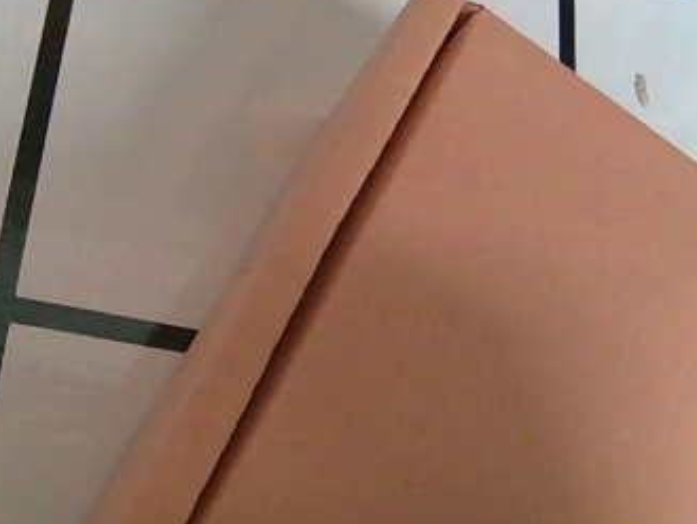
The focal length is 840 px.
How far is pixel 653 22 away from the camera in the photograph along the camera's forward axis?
0.192 meters

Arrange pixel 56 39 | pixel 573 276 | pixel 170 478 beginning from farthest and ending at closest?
pixel 56 39 > pixel 573 276 > pixel 170 478

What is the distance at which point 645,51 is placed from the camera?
0.618 ft

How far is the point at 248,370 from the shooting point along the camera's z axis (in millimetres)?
84

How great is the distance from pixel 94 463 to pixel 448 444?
0.054 metres

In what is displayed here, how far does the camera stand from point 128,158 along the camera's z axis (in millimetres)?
133

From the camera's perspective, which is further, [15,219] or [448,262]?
[15,219]

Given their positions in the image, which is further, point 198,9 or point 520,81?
point 198,9

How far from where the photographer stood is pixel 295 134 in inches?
5.79

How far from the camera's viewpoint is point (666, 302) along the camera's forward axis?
113mm

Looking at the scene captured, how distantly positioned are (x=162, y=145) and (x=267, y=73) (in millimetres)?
25

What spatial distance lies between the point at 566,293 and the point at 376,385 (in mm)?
29

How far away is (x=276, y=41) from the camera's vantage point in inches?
5.93

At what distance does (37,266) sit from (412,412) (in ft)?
0.207

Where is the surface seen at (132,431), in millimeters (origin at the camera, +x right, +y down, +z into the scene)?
(-32, 25, 121)

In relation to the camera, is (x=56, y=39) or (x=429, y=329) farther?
(x=56, y=39)

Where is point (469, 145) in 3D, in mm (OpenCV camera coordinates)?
(14, -14, 102)

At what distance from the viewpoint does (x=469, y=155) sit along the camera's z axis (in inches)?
4.00

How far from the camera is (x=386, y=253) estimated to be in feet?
0.307

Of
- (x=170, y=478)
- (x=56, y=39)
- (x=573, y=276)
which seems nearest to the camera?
(x=170, y=478)

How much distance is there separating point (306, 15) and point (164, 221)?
50 mm

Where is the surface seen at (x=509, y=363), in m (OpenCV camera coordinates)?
(0.018, 0.012, 0.100)
